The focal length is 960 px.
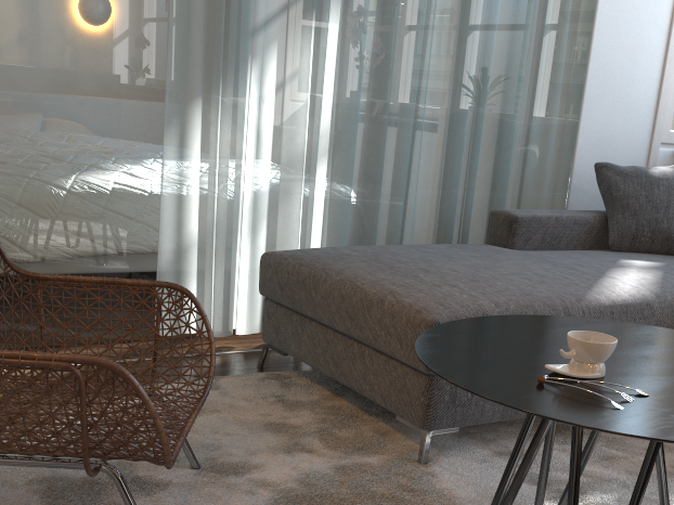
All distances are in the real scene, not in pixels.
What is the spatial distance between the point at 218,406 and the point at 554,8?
2155 millimetres

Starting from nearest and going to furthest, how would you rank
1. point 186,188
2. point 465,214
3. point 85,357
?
point 85,357 < point 186,188 < point 465,214

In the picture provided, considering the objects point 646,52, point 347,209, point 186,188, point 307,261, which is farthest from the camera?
point 646,52

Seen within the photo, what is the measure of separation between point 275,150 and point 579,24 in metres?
1.44

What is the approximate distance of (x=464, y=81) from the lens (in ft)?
12.3

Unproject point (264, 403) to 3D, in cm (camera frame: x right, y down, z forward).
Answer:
(-22, 45, 286)

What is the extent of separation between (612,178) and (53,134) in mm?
2087

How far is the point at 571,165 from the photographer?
13.5 ft

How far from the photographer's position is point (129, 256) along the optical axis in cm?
317

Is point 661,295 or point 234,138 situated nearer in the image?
point 661,295

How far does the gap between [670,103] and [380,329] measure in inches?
94.2

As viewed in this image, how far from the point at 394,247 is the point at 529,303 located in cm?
76

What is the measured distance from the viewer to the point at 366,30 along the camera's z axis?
137 inches

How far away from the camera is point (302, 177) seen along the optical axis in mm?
3455

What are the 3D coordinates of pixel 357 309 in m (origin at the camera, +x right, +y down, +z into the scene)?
(0.06, 0.16, 2.68)

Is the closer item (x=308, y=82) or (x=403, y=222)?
(x=308, y=82)

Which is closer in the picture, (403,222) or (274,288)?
(274,288)

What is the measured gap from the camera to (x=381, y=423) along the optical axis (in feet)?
9.10

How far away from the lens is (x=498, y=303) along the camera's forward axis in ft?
8.42

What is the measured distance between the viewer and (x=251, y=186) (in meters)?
3.36

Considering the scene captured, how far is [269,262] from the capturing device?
3138 millimetres

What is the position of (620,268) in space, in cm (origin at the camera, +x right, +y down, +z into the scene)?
(95, 5, 321)

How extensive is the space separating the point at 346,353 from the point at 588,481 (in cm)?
78
